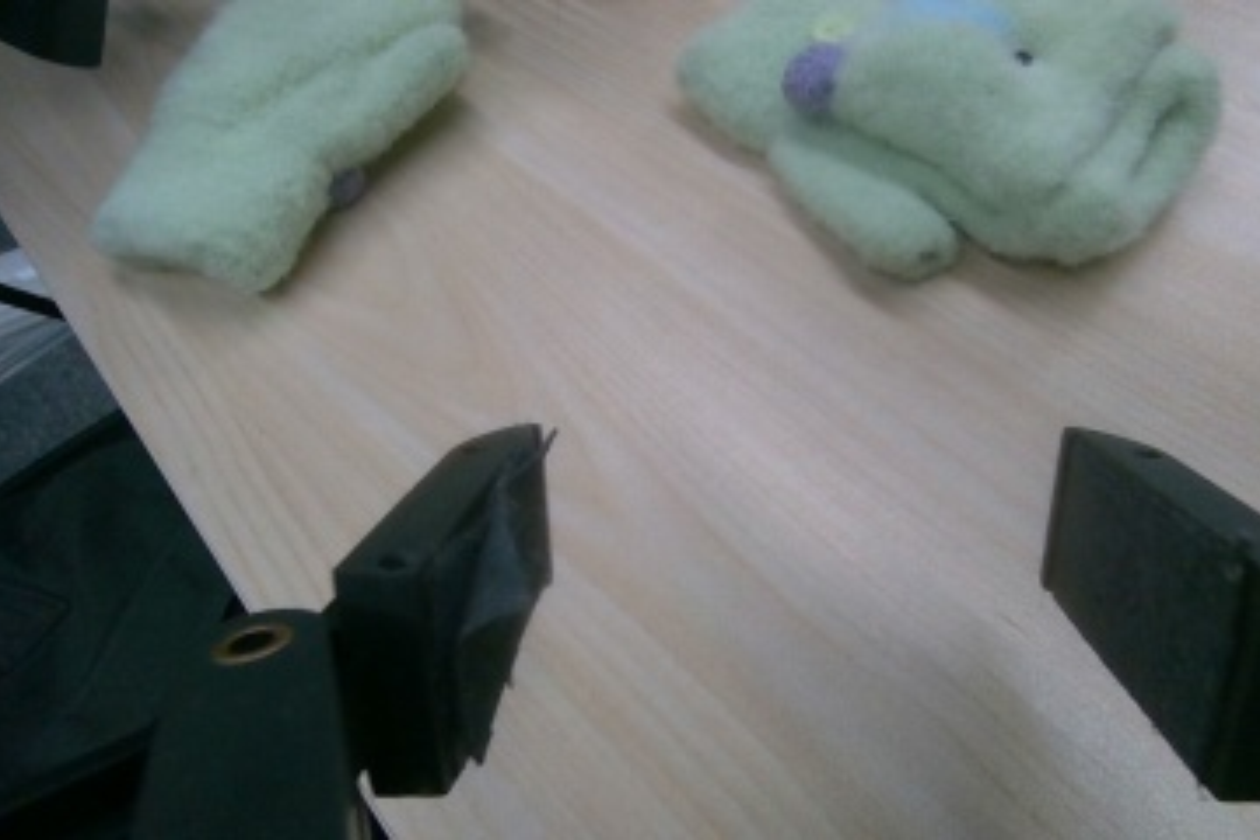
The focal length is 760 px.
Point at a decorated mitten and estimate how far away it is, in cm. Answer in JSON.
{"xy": [1002, 120], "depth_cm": 14.6}
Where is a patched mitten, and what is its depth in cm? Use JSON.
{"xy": [309, 78], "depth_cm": 19.4}
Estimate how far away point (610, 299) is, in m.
0.174
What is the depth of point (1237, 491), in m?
0.132
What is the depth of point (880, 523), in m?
0.138
